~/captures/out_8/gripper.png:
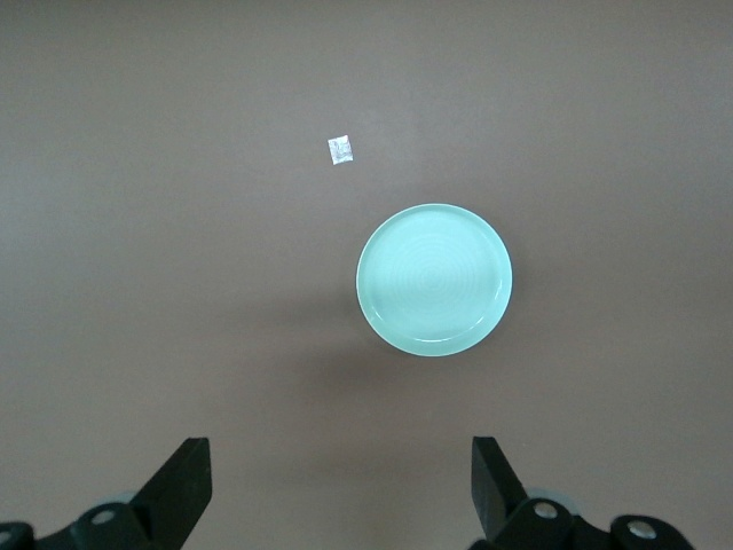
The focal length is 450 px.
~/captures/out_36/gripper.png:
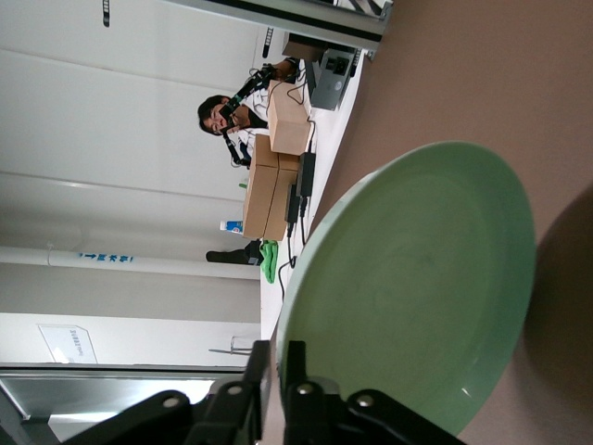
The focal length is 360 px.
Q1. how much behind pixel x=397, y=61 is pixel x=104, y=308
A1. 210.8 cm.

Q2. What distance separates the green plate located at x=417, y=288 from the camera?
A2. 18.7 cm.

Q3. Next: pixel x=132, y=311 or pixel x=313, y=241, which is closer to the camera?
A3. Pixel x=313, y=241.

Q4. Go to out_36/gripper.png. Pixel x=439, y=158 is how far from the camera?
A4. 15.8 cm.

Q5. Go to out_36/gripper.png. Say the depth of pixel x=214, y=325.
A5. 268.4 cm.

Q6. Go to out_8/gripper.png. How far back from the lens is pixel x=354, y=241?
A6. 53.6 cm.

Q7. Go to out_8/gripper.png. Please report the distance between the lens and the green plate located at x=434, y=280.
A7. 54.0 cm.

